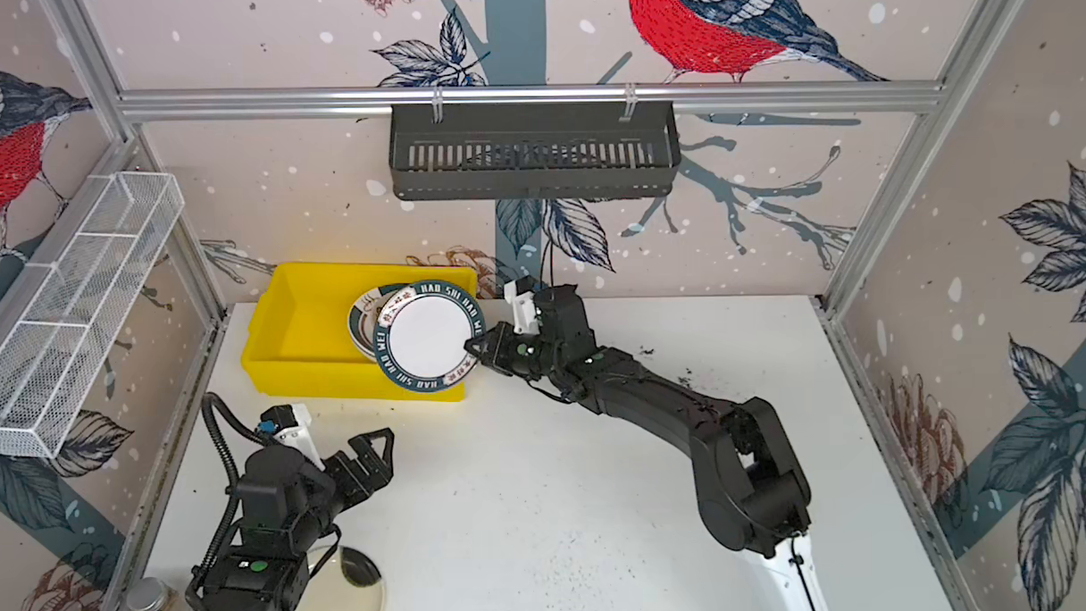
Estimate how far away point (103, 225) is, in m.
0.908
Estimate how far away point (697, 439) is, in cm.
62.4
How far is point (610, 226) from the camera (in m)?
1.184
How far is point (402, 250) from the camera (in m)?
1.208
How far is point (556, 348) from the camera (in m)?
0.841
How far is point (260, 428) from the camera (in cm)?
73.3
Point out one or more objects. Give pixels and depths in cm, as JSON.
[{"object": "black hanging basket", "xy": [438, 150], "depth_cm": 97.2}, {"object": "white wire mesh basket", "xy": [26, 398], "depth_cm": 71.7}]
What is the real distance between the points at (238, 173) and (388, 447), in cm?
58.9
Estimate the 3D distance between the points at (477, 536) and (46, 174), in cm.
75.2
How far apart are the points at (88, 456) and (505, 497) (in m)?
0.600
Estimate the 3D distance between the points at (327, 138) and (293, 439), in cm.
53.2
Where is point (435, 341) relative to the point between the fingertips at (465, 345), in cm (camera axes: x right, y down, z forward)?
-4.9, -0.6, 2.3
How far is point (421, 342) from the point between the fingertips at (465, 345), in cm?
7.6
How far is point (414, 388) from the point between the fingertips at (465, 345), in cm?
10.3
